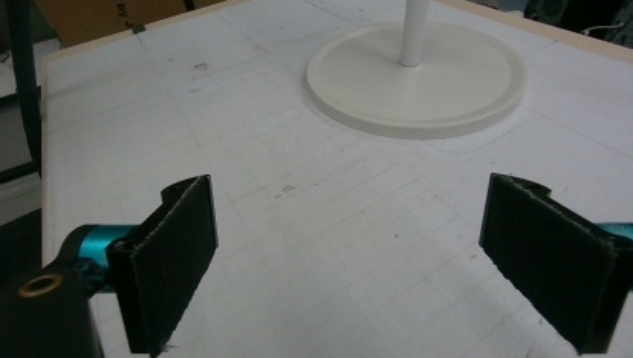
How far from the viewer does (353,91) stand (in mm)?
307

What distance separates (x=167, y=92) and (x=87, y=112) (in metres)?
0.085

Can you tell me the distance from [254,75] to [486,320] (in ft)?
1.030

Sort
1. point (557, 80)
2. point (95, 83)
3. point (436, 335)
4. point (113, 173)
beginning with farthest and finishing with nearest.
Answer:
1. point (95, 83)
2. point (557, 80)
3. point (113, 173)
4. point (436, 335)

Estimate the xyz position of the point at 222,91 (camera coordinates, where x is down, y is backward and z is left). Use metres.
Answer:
(-0.093, -0.351, 0.100)

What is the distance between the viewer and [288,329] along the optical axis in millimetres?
172

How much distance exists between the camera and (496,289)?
0.176 metres

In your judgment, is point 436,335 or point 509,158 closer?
point 436,335

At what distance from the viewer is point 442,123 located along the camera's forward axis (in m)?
0.260

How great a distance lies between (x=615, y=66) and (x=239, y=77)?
37.0 cm

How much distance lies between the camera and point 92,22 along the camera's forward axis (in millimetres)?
833

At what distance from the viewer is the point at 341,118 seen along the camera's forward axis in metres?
0.289

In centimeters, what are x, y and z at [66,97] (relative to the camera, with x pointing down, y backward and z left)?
(-9.5, -37.8, 28.9)

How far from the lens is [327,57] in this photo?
359 mm

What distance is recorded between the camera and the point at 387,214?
0.712ft

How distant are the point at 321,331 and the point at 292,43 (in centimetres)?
35.1

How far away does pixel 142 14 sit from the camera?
0.841 metres

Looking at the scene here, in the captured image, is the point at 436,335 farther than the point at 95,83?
No

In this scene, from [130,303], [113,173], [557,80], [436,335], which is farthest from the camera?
[557,80]

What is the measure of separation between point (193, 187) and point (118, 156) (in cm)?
24.2

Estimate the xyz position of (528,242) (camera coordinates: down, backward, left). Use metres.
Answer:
(0.016, -0.083, -0.053)

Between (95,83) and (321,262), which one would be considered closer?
(321,262)
